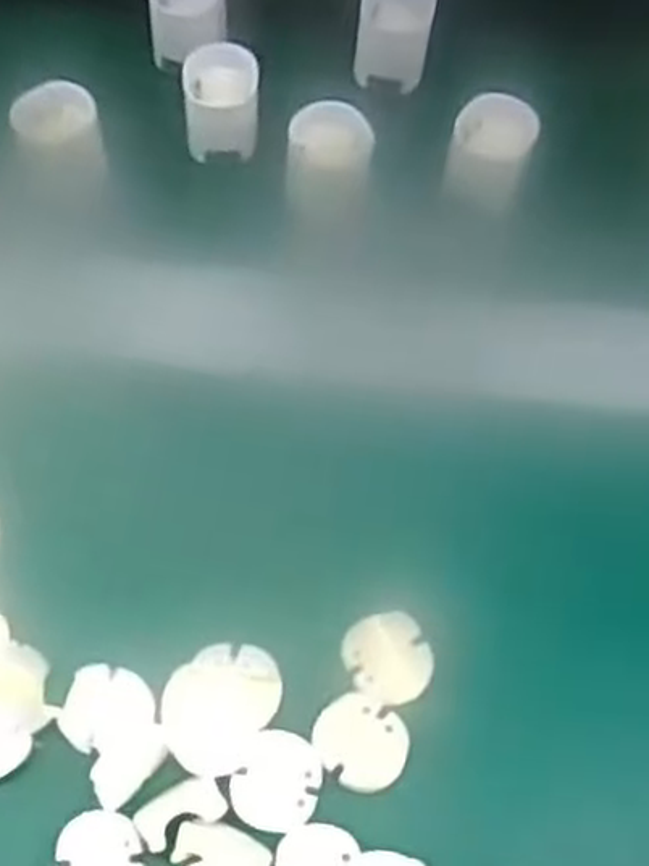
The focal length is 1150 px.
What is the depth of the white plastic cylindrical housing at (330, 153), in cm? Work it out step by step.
Edge pixels: (330, 99), (330, 221)
Physical size ≈ 4.5 cm
Apparent size = 221 − 99 = 122 px
Distance from the camera = focal length × physical size / apparent size = 1150 × 4.5 / 122 = 42.4 cm
